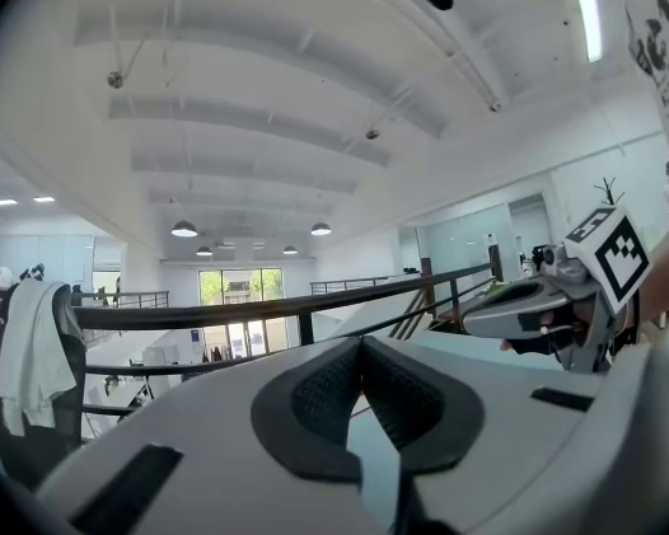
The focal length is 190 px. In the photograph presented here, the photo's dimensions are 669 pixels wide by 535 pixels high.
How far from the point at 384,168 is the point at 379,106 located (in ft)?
6.336

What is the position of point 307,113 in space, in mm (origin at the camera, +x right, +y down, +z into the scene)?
(-560, -2683, 2768)

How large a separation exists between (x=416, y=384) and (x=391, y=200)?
190.86 inches

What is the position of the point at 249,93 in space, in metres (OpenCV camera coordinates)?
(-1.424, -2.647, 2.200)

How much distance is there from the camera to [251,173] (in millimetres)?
4184

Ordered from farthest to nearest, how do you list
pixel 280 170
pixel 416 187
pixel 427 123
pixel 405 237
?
pixel 405 237, pixel 280 170, pixel 416 187, pixel 427 123

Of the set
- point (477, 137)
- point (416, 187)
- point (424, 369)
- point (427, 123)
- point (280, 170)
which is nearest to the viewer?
point (424, 369)

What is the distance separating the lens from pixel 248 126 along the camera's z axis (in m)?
2.783

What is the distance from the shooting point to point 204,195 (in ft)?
14.779

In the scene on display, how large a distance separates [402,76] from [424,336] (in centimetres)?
340.0

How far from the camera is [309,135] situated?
130.62 inches

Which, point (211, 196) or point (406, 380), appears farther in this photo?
point (211, 196)

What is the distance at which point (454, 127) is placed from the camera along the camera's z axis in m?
2.720

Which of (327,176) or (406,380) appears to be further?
(327,176)

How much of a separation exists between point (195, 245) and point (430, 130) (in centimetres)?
733.6

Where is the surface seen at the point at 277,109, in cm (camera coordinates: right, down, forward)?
(-106.0, -266.3, 263.7)

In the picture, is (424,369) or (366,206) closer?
(424,369)

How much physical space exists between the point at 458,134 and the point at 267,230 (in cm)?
633.0

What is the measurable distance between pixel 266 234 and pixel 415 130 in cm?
565.5

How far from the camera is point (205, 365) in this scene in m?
0.683

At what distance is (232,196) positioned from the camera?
15.974 ft

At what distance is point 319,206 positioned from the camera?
239.44 inches

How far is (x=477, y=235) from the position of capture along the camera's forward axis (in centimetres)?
409.8
